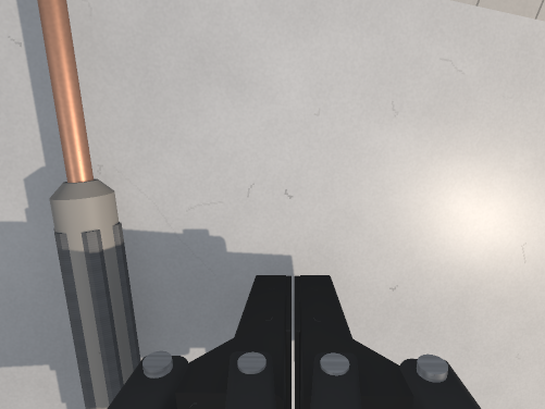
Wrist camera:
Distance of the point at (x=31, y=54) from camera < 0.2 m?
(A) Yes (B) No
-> A
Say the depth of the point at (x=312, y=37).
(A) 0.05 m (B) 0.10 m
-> B
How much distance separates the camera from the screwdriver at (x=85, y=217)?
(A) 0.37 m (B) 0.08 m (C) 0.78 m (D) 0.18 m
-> B
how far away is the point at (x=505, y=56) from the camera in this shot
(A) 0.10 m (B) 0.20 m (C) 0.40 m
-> A
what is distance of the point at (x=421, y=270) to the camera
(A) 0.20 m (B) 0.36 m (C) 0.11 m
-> C
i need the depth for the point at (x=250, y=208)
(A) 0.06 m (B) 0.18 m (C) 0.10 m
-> C
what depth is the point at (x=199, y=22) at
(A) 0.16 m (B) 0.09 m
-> B
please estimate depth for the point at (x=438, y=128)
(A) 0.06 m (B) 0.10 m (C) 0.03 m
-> B
